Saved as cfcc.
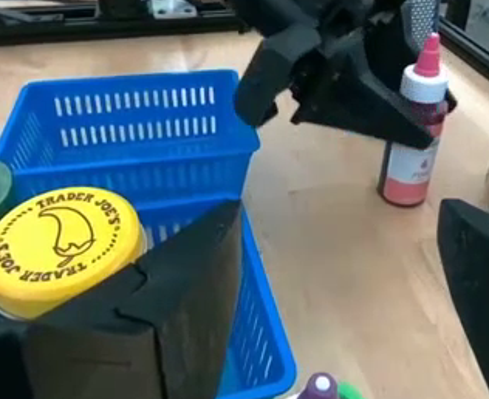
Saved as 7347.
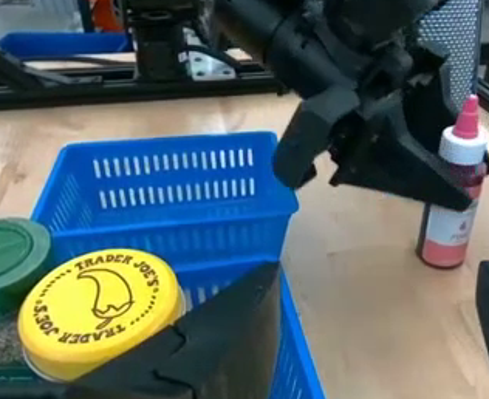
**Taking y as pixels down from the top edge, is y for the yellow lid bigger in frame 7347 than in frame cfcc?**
yes

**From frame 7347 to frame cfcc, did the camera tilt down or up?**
down

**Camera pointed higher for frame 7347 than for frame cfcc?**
yes

